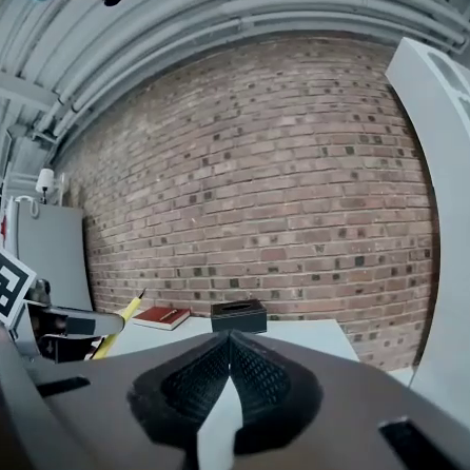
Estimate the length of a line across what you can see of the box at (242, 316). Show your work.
True size ≈ 19.2 cm
Opposite edges: (211, 316), (266, 316)
Size in the image = 266 - 211 = 55 px
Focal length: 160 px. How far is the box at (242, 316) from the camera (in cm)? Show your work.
Distance = focal length · true size / size in the image = 160 · 19.2 / 55 = 55.9 cm
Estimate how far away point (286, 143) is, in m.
0.588
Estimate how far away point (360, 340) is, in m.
0.538
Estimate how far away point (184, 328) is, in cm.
62.7
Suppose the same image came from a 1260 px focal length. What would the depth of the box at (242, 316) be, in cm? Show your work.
Distance = focal length · true size / size in the image = 1260 · 19.2 / 55 = 439.9 cm
